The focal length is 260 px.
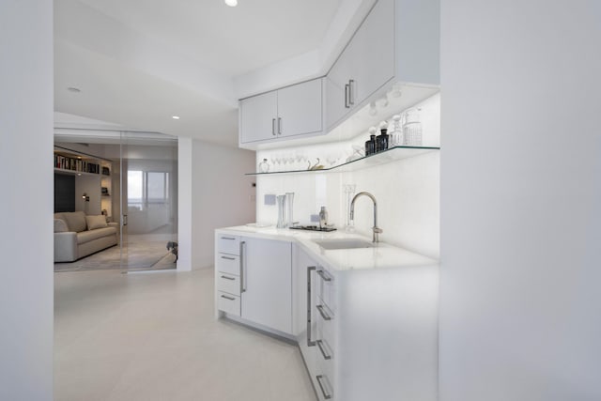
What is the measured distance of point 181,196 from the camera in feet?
15.4

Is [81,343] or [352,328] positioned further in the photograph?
[81,343]

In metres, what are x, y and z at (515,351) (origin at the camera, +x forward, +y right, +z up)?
(0.89, 0.73, -0.52)

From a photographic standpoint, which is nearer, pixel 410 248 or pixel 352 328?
pixel 352 328

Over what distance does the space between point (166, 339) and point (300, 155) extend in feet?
7.25

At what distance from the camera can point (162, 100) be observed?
9.32 ft

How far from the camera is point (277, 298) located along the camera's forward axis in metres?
2.27

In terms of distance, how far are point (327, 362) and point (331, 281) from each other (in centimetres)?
47

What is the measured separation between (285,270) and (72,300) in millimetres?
2977

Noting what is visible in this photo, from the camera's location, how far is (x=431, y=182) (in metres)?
1.53

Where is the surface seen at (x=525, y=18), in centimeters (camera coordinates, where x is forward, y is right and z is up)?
(85, 74, 60)

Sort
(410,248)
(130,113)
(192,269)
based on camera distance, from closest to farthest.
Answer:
(410,248)
(130,113)
(192,269)

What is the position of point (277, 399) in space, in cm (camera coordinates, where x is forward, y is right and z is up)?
(162, -14, -124)

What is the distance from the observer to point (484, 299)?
102 cm

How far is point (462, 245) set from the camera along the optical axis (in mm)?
1142

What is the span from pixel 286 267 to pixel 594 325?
5.90ft

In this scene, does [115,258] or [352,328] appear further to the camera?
[115,258]

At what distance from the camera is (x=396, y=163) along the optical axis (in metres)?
1.90

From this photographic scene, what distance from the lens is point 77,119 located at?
180 inches

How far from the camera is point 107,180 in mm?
7676

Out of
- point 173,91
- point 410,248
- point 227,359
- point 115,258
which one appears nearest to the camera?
point 410,248

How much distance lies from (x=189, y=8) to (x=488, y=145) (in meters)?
2.13

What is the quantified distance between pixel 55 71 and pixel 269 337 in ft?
9.53
